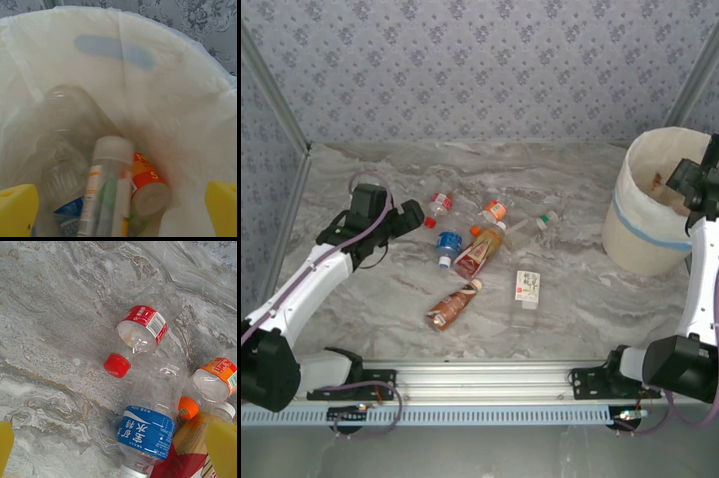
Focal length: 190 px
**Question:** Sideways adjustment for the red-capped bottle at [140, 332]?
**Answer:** It comes to 3.9 centimeters to the right.

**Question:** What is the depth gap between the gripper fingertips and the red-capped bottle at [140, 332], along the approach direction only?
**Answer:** 16.0 centimeters or so.

